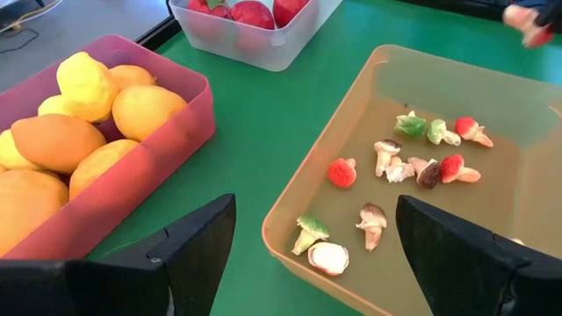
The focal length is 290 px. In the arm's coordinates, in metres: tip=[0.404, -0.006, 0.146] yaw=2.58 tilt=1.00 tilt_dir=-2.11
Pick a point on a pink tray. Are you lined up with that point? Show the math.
Pink tray: pixel (68, 235)
Spot straight below the gripper: (302, 297)
Gap right in the picture ≈ -0.192 m
Gap up in the picture ≈ 0.041 m
Picture right, in the arm's axes = (cos(yaw), sin(yaw)) = (cos(2.58), sin(2.58)) = (-0.846, 0.533)
Picture up, in the arm's axes = (-sin(yaw), cos(yaw)) = (-0.533, -0.846)
Move = gap right * picture right + gap up * picture up = -0.192 * (-0.846, 0.533) + 0.041 * (-0.533, -0.846) = (0.141, -0.137) m
New position = tip + move = (0.404, -0.006) + (0.141, -0.137) = (0.545, -0.143) m
Distance to move = sqrt(0.141^2 + (-0.137)^2) = 0.197 m
Lined up (within 0.02 m)? 0.197 >= 0.02, so no
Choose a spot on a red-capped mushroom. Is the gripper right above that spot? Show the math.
Red-capped mushroom: pixel (455, 171)
Spot straight below the gripper: (302, 297)
Gap right in the picture ≈ 0.148 m
Gap up in the picture ≈ 0.103 m
Picture right, in the arm's axes = (cos(yaw), sin(yaw)) = (cos(2.58), sin(2.58)) = (-0.846, 0.533)
Picture up, in the arm's axes = (-sin(yaw), cos(yaw)) = (-0.533, -0.846)
Move = gap right * picture right + gap up * picture up = 0.148 * (-0.846, 0.533) + 0.103 * (-0.533, -0.846) = (-0.180, -0.008) m
New position = tip + move = (0.404, -0.006) + (-0.180, -0.008) = (0.224, -0.014) m
Distance to move = sqrt((-0.180)^2 + (-0.008)^2) = 0.180 m
Lined up (within 0.02 m)? 0.180 >= 0.02, so no
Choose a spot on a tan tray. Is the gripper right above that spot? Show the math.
Tan tray: pixel (448, 89)
Spot straight below the gripper: (302, 297)
Gap right in the picture ≈ 0.162 m
Gap up in the picture ≈ 0.192 m
Picture right, in the arm's axes = (cos(yaw), sin(yaw)) = (cos(2.58), sin(2.58)) = (-0.846, 0.533)
Picture up, in the arm's axes = (-sin(yaw), cos(yaw)) = (-0.533, -0.846)
Move = gap right * picture right + gap up * picture up = 0.162 * (-0.846, 0.533) + 0.192 * (-0.533, -0.846) = (-0.239, -0.076) m
New position = tip + move = (0.404, -0.006) + (-0.239, -0.076) = (0.165, -0.082) m
Distance to move = sqrt((-0.239)^2 + (-0.076)^2) = 0.251 m
Lined up (within 0.02 m)? 0.251 >= 0.02, so no
